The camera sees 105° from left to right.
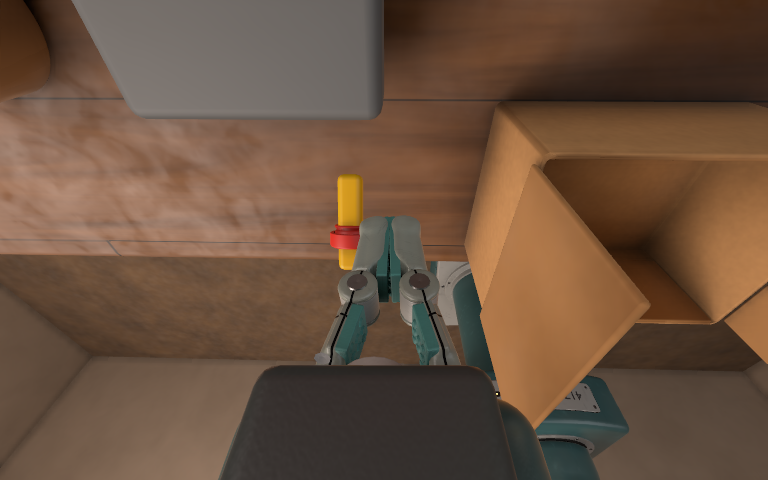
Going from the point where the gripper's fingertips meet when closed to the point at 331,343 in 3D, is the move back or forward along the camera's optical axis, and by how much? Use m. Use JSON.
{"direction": "back", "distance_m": 0.041}

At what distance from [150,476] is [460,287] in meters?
1.97

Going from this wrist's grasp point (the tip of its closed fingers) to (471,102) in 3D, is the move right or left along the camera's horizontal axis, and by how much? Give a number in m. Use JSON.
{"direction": "right", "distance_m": 0.061}

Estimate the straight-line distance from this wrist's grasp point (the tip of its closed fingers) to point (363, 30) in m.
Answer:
0.10

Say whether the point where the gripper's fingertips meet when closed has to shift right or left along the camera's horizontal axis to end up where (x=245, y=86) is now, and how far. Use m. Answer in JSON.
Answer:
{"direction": "left", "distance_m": 0.073}

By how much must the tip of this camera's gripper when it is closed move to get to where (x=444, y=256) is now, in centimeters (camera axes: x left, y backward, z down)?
(-6.2, -19.3, 1.5)

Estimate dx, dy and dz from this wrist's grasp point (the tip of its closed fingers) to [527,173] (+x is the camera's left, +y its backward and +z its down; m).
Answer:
(-0.076, -0.042, -0.039)

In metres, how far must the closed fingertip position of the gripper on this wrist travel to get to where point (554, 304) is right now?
0.07

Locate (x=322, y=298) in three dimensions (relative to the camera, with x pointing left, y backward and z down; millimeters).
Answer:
(328, -1570, 312)

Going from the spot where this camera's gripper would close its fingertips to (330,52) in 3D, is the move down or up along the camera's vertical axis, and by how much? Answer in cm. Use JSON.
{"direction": "up", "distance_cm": 9.1}

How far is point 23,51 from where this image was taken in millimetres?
184

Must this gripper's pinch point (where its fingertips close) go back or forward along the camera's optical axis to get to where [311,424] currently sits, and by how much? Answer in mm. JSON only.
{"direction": "back", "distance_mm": 86}

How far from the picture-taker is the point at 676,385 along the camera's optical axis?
1.88 m

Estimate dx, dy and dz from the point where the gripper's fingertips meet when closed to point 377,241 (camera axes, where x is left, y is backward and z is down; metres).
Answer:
(0.005, 0.010, -0.002)

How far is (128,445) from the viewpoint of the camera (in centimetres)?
164.2

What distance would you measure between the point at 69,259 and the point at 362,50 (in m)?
2.00

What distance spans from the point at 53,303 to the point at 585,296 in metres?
2.51

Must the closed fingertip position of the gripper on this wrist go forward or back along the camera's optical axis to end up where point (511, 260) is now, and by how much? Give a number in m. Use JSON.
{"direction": "forward", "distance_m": 0.050}

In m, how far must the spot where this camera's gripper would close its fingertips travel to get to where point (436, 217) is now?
0.17

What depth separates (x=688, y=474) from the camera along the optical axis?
1.54 meters
